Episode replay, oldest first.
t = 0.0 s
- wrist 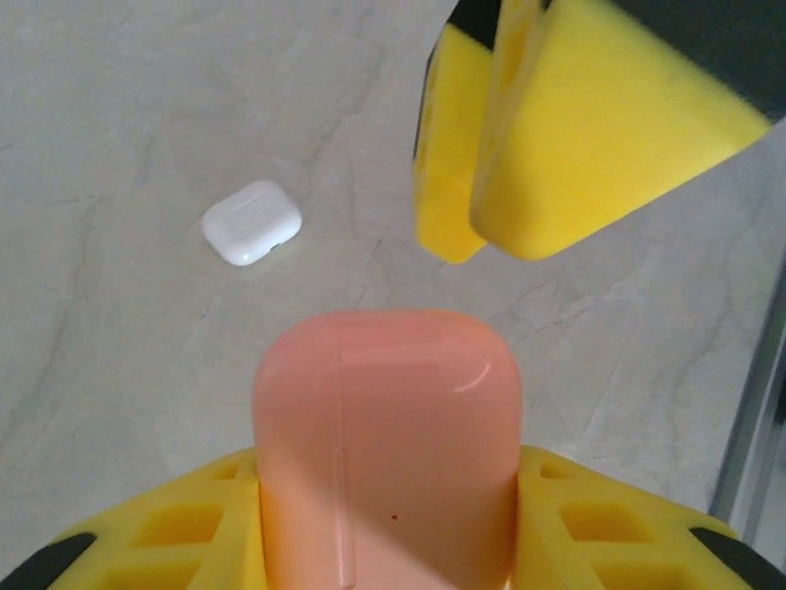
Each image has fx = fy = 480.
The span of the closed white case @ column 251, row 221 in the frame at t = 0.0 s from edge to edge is 59 millimeters.
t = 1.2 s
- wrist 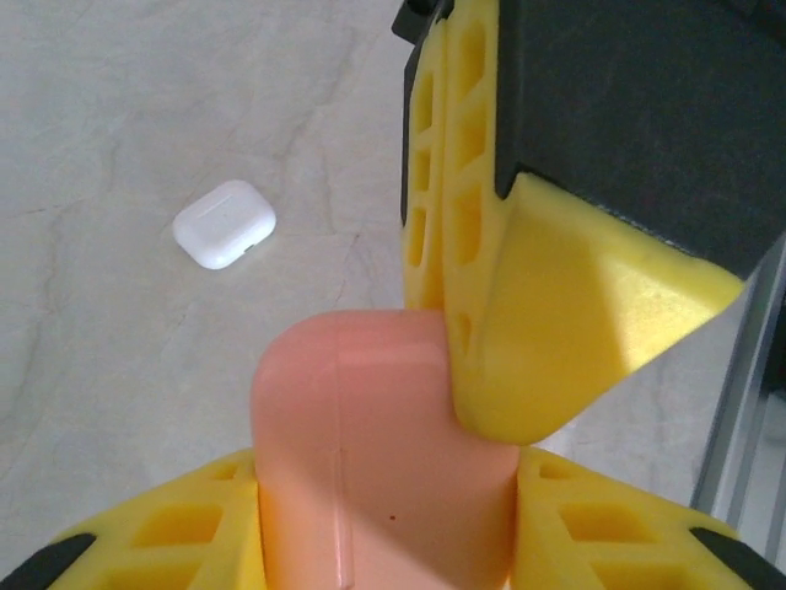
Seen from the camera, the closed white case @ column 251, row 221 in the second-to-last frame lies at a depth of 301 millimeters.
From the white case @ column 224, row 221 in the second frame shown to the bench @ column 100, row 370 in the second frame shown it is 110 millimeters.
